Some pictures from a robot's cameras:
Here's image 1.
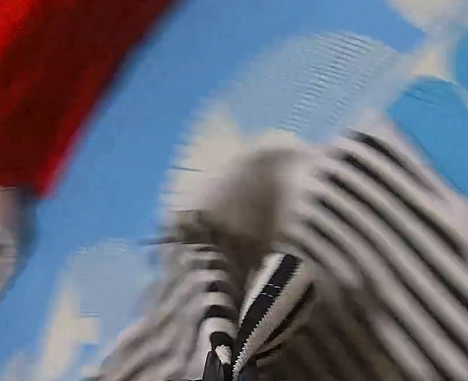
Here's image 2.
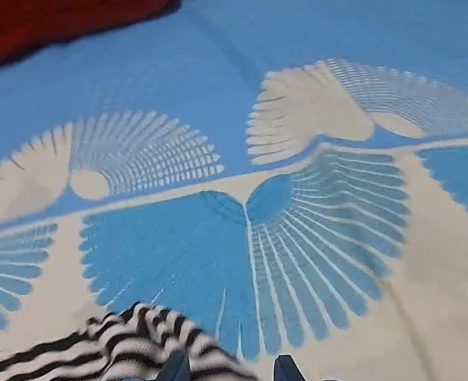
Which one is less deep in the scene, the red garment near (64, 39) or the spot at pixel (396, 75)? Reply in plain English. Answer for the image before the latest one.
It looks like the spot at pixel (396, 75) is nearer.
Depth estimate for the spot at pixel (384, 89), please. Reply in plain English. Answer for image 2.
I'd say 43.0 cm.
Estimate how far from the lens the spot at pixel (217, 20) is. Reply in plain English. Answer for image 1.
The depth is 52.9 cm.
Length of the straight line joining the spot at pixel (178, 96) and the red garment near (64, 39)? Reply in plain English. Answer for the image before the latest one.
23.3 cm or so.
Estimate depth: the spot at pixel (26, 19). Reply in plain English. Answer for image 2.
It's 62.1 cm away.
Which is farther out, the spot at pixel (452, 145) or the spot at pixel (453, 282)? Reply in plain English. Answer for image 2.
The spot at pixel (452, 145) lies farther out.
